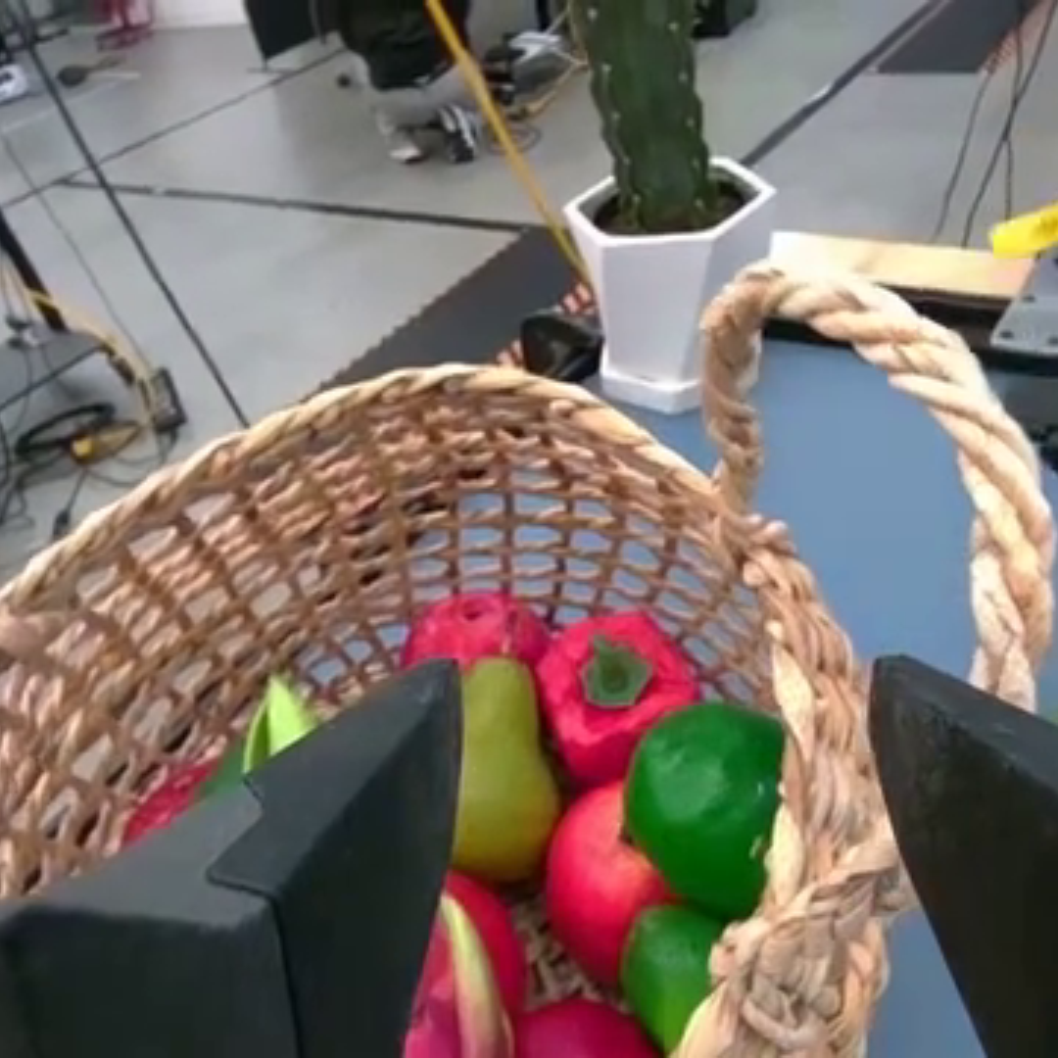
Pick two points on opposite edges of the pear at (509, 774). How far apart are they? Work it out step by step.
Real span ~ 8.9 cm
Endpoints: (503, 883), (516, 663)
Span in the image = sqrt((516 - 503)**2 + (883 - 663)**2) = 220 px
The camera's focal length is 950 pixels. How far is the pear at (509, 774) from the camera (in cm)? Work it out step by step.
Depth = focal length * real span / span in the image = 950 * 8.9 / 220 = 38.4 cm
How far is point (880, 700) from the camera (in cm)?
10.4
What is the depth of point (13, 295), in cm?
302.4
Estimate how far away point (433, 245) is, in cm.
322.2
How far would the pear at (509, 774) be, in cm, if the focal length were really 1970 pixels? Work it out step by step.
Depth = focal length * real span / span in the image = 1970 * 8.9 / 220 = 79.7 cm
